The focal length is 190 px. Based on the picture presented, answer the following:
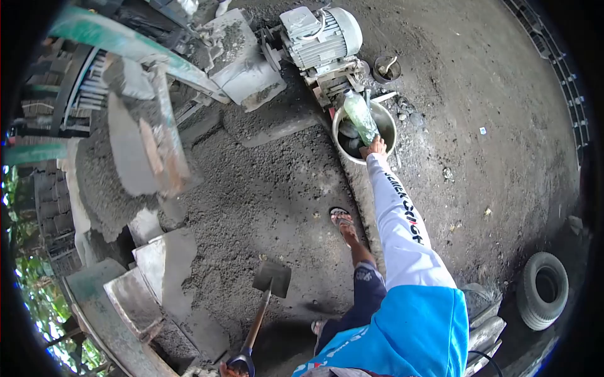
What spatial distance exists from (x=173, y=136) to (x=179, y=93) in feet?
1.801

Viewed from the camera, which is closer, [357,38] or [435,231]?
[357,38]

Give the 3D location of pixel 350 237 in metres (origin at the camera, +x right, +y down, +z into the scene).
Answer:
(0.279, 0.262, 1.029)

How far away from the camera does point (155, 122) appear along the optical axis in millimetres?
402

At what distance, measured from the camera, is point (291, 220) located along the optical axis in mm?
1237

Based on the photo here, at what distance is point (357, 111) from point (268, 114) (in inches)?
22.85

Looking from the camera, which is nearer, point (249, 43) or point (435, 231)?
point (249, 43)

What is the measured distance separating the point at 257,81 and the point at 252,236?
1010mm

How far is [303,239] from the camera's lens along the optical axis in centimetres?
122.7

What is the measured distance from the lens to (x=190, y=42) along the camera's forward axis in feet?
2.220

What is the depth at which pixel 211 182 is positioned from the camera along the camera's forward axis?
130.6 centimetres

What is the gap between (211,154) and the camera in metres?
1.247

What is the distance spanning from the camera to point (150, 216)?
40.10 inches

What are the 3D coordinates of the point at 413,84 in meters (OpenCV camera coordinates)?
(0.672, -0.627, 0.868)

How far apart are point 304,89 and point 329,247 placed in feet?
3.233

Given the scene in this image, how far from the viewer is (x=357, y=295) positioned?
2.083ft

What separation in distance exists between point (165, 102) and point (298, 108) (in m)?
0.738

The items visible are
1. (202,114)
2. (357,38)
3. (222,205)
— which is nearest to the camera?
(357,38)

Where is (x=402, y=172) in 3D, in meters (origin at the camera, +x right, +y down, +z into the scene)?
(0.529, -0.089, 0.898)

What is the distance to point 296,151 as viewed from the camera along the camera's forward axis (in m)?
1.188

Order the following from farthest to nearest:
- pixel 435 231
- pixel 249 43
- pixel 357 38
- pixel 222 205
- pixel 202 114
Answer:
pixel 222 205
pixel 202 114
pixel 435 231
pixel 249 43
pixel 357 38

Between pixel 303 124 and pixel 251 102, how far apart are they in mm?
330

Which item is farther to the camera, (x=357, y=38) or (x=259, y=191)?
(x=259, y=191)
